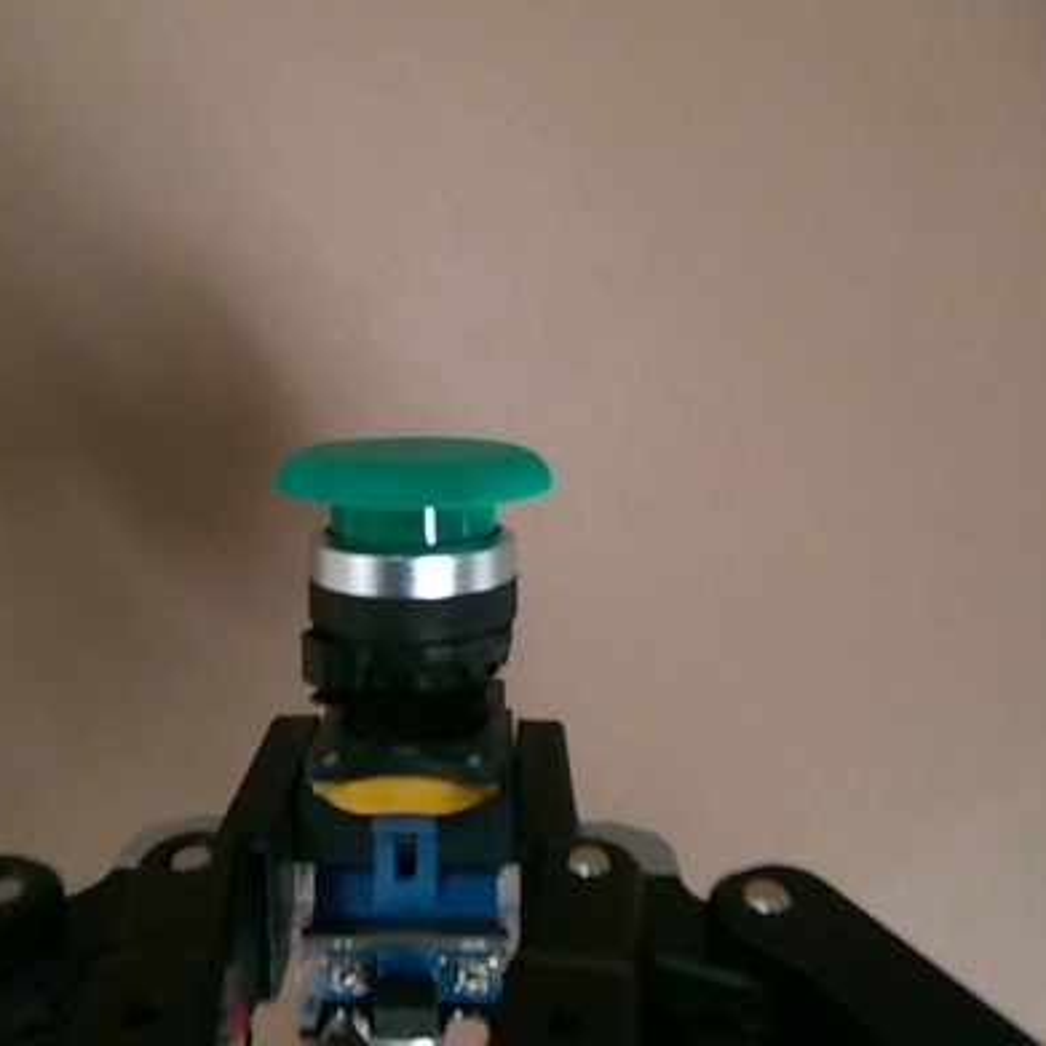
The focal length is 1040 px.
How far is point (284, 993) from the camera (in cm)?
30.9
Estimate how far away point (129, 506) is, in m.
0.304
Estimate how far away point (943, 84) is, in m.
0.335
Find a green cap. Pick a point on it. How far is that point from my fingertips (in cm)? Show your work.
Where the fingertips would meet: pixel (422, 785), depth: about 16.4 cm
Green cap: pixel (421, 496), depth: about 14.0 cm
Forward = object depth - fingertip depth = 14.0 - 16.4 = -2.4 cm
Right of the fingertips: about 0.1 cm
Down from the fingertips: about -4.8 cm
Straight-line distance = sqrt(forward^2 + right^2 + down^2) = sqrt((-2.4)^2 + 0.1^2 + (-4.8)^2) = 5.4 cm
